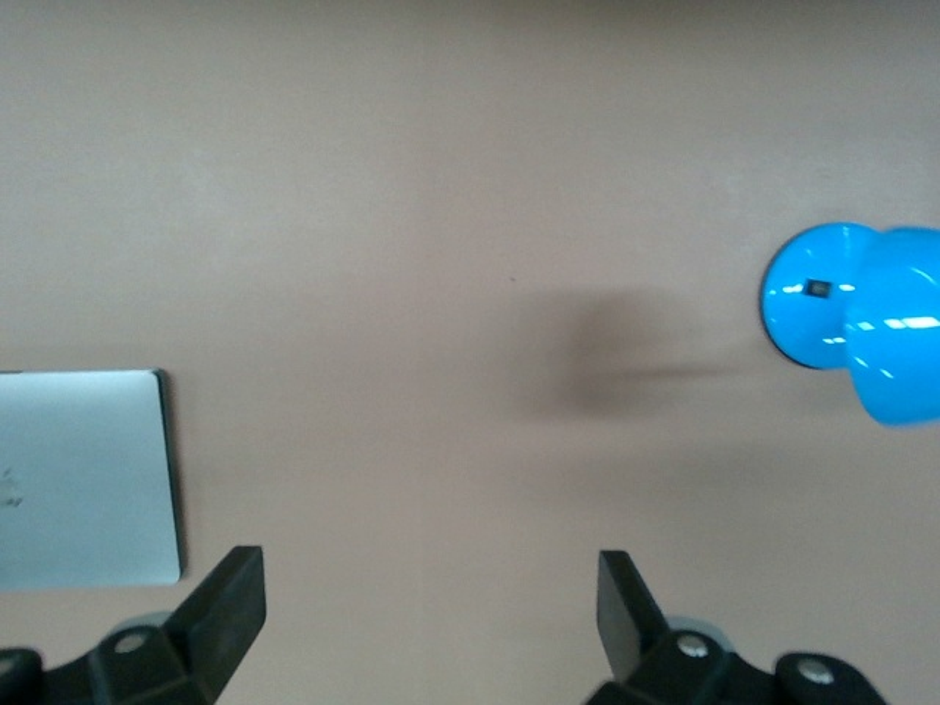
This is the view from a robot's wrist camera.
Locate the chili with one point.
I don't see any chili in this image.
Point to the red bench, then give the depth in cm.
I can't spot any red bench.
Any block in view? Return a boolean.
False
